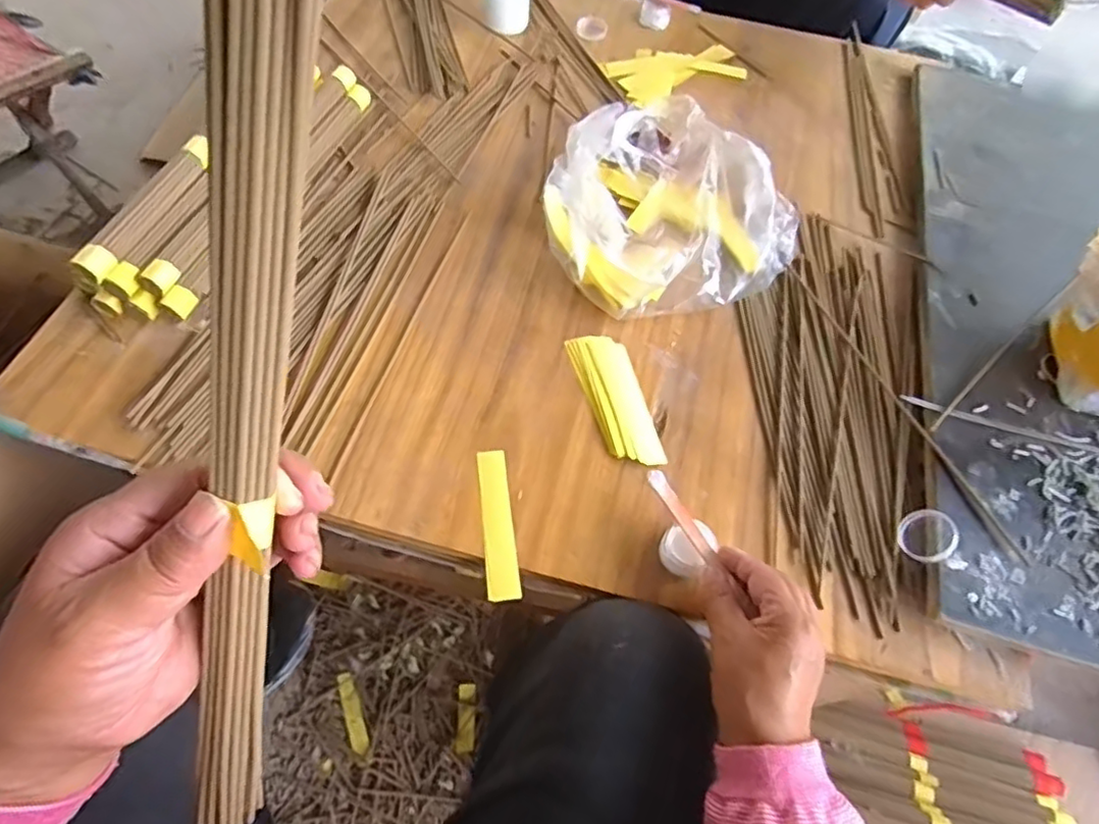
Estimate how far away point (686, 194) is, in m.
0.525
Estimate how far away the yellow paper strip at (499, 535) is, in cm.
45.9
